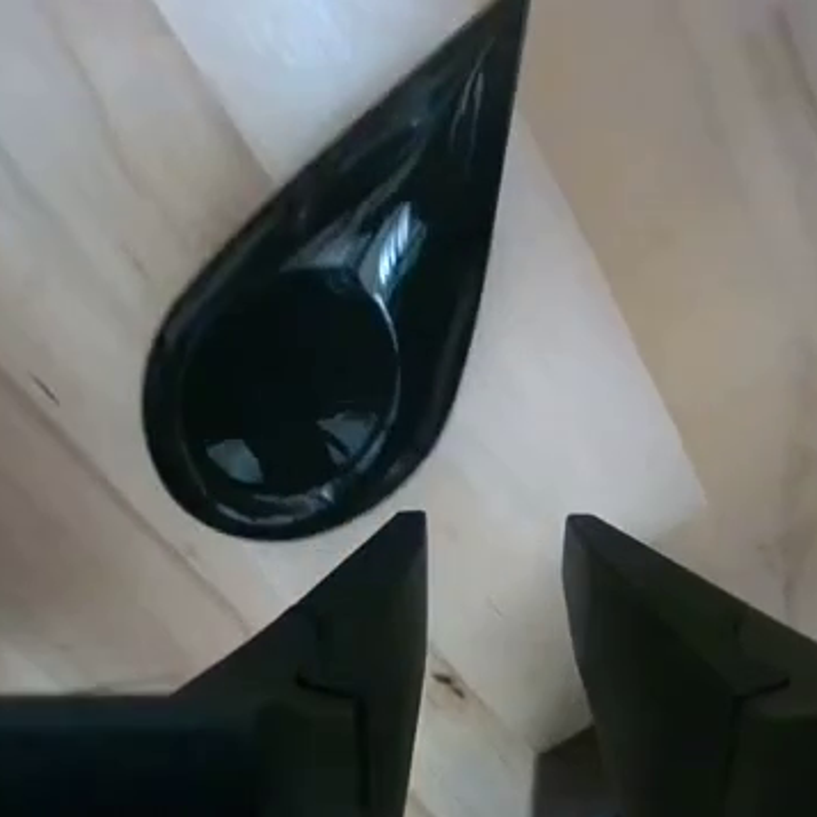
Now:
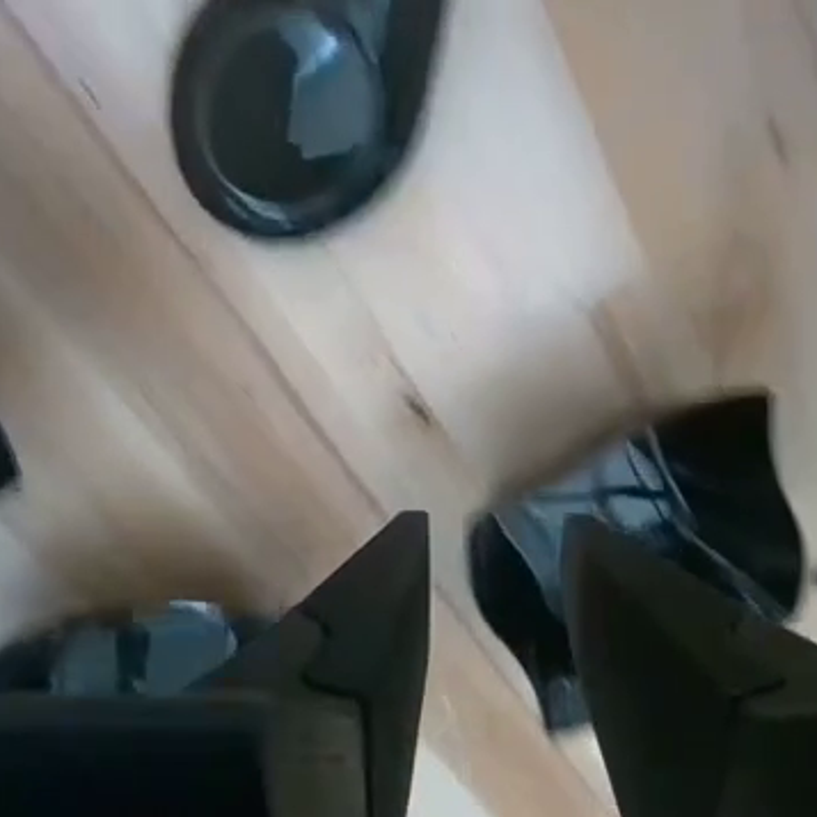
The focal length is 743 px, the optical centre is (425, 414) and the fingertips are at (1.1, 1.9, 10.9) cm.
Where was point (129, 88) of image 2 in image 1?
[93, 382]
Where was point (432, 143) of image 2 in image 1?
[467, 404]
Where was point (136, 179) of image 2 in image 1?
[105, 482]
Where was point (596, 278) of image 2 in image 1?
[652, 520]
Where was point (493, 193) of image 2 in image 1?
[538, 450]
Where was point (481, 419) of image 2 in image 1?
[527, 685]
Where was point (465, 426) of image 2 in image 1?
[508, 695]
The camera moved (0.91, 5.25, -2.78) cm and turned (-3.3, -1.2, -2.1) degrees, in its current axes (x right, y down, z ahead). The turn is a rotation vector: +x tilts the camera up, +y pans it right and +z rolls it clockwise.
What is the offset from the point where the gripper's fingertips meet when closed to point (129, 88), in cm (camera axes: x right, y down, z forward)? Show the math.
Match in image 1: (93, 382)
Lens distortion: small
Without the rotation = (93, 382) rotated by (3.3, 1.2, 2.1) degrees = (112, 328)
Disparity in y = 328 - 88 = 240 px
Pixels from centre = 328 - 414 = -86 px
Depth = (focal length * move down - pixels from centre * move ahead) / disparity = (743 * 5.25 - (-86) * (-2.78)) / 240 = (3900.75 - 239.08) / 240 = 3661.67 / 240 = 15.3 cm
Right of the camera = (x - centre x) * depth / focal length = (129 - 425) * 15.3 / 743 = -6.1 cm
Down from the camera = (y - centre y) * depth / focal length = (88 - 414) * 15.3 / 743 = -6.7 cm
From the fingertips = (right, down, depth) - fingertips = (-6.1, -6.7, 15.3) - (1.1, 1.9, 10.9) = (-7.2, -8.6, 4.4) cm
Between the fingers? no
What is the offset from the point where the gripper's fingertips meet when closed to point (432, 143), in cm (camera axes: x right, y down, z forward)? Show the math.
Match in image 1: (467, 404)
Lens distortion: small
Without the rotation = (467, 404) rotated by (3.3, 1.2, 2.1) degrees = (484, 363)
Disparity in y = 363 - 143 = 220 px
Pixels from centre = 363 - 414 = -51 px
Depth = (focal length * move down - pixels from centre * move ahead) / disparity = (743 * 5.25 - (-51) * (-2.78)) / 220 = (3900.75 - 141.78) / 220 = 3758.97 / 220 = 17.1 cm
Right of the camera = (x - centre x) * depth / focal length = (432 - 425) * 17.1 / 743 = 0.2 cm
Down from the camera = (y - centre y) * depth / focal length = (143 - 414) * 17.1 / 743 = -6.2 cm
From the fingertips = (right, down, depth) - fingertips = (0.2, -6.2, 17.1) - (1.1, 1.9, 10.9) = (-0.9, -8.1, 6.2) cm
Between the fingers? no
